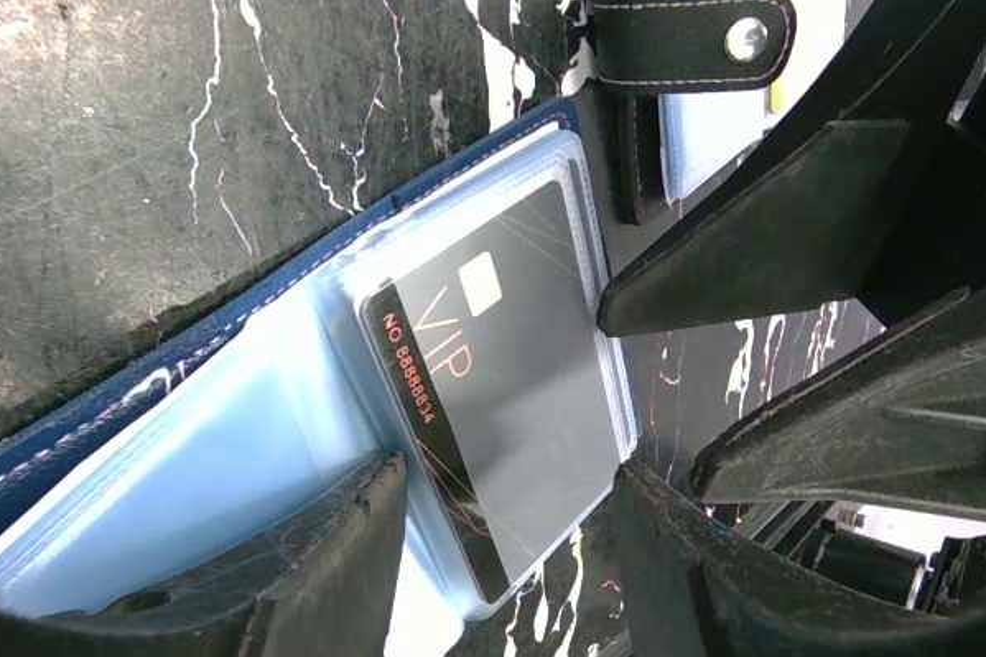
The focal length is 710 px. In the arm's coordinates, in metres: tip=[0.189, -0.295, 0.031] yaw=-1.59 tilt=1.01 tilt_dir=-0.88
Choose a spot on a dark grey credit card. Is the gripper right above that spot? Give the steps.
Dark grey credit card: pixel (506, 382)
Going straight down, the gripper lands at: (480, 465)
Error right in the image ≈ 0.008 m
Error up in the image ≈ 0.017 m
Image right, in the arm's axes = (cos(yaw), sin(yaw)) = (cos(-1.59), sin(-1.59)) = (-0.019, -1.000)
Image up, in the arm's axes = (-sin(yaw), cos(yaw)) = (1.000, -0.019)
Move = error right × image right + error up × image up = 0.008 × (-0.019, -1.000) + 0.017 × (1.000, -0.019) = (0.017, -0.008) m
Goal = tip + move = (0.189, -0.295) + (0.017, -0.008) = (0.206, -0.303) m
Distance to move = √(0.017² + (-0.008)²) = 0.019 m
Lined up (within 0.02 m)? 0.019 < 0.02, so yes
